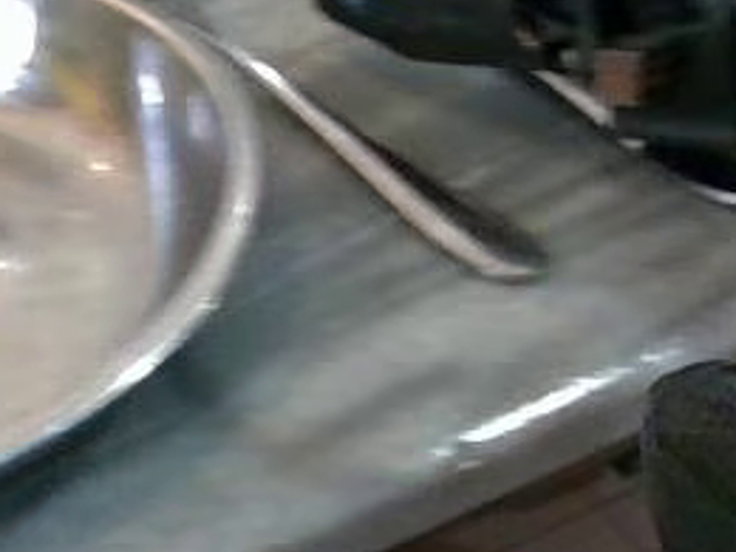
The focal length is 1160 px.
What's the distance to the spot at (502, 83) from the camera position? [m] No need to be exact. 0.29 m
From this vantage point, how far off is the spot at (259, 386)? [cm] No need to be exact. 21 cm
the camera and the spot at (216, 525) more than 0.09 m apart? yep
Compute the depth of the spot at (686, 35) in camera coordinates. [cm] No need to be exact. 22 cm
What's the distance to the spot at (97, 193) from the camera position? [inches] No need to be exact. 9 in
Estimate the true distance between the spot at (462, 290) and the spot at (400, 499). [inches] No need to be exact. 2 in
